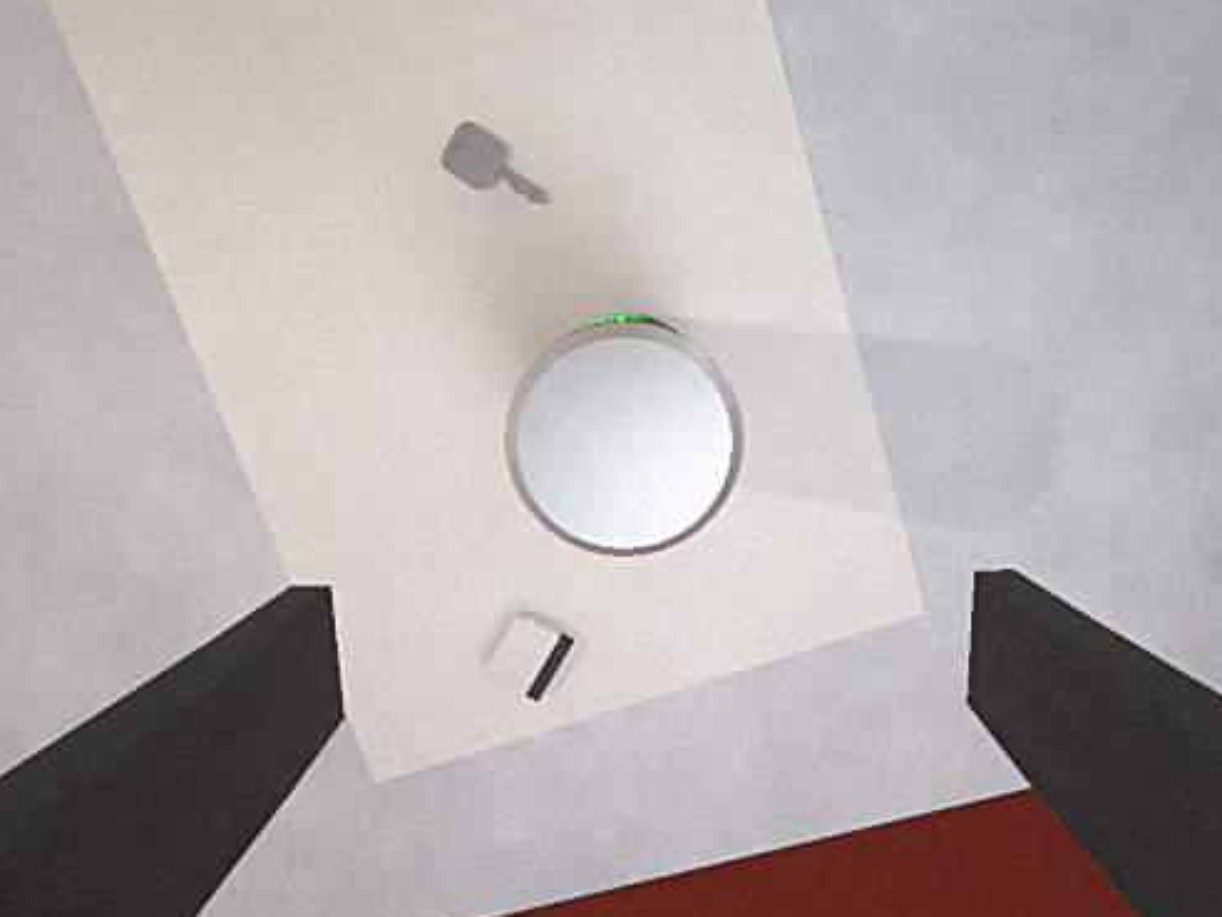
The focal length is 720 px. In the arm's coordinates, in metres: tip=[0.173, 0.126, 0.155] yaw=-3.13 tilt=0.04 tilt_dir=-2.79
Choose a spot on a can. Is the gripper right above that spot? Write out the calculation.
Can: pixel (624, 436)
Going straight down, the gripper lands at: (640, 488)
Offset right in the picture: about -0.005 m
Offset up in the picture: about 0.014 m
Picture right, in the arm's axes = (cos(yaw), sin(yaw)) = (cos(-3.13), sin(-3.13)) = (-1.000, -0.012)
Picture up, in the arm's axes = (-sin(yaw), cos(yaw)) = (0.012, -1.000)
Move = offset right * picture right + offset up * picture up = -0.005 * (-1.000, -0.012) + 0.014 * (0.012, -1.000) = (0.005, -0.014) m
Goal = tip + move = (0.173, 0.126) + (0.005, -0.014) = (0.178, 0.112) m
Distance to move = sqrt(0.005^2 + (-0.014)^2) = 0.015 m
Lined up (within 0.02 m)? 0.015 < 0.02, so yes
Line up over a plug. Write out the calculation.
Plug: pixel (527, 657)
Going straight down, the gripper lands at: (640, 488)
Offset right in the picture: about -0.051 m
Offset up in the picture: about -0.106 m
Picture right, in the arm's axes = (cos(yaw), sin(yaw)) = (cos(-3.13), sin(-3.13)) = (-1.000, -0.012)
Picture up, in the arm's axes = (-sin(yaw), cos(yaw)) = (0.012, -1.000)
Move = offset right * picture right + offset up * picture up = -0.051 * (-1.000, -0.012) + (-0.106) * (0.012, -1.000) = (0.050, 0.107) m
Goal = tip + move = (0.173, 0.126) + (0.050, 0.107) = (0.223, 0.233) m
Distance to move = sqrt(0.050^2 + 0.107^2) = 0.118 m
Already lined up (within 0.02 m)? 0.118 >= 0.02, so no
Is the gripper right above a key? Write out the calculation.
Key: pixel (483, 162)
Going straight down, the gripper lands at: (640, 488)
Offset right in the picture: about -0.059 m
Offset up in the picture: about 0.107 m
Picture right, in the arm's axes = (cos(yaw), sin(yaw)) = (cos(-3.13), sin(-3.13)) = (-1.000, -0.012)
Picture up, in the arm's axes = (-sin(yaw), cos(yaw)) = (0.012, -1.000)
Move = offset right * picture right + offset up * picture up = -0.059 * (-1.000, -0.012) + 0.107 * (0.012, -1.000) = (0.060, -0.106) m
Goal = tip + move = (0.173, 0.126) + (0.060, -0.106) = (0.233, 0.020) m
Distance to move = sqrt(0.060^2 + (-0.106)^2) = 0.122 m
Lined up (within 0.02 m)? 0.122 >= 0.02, so no
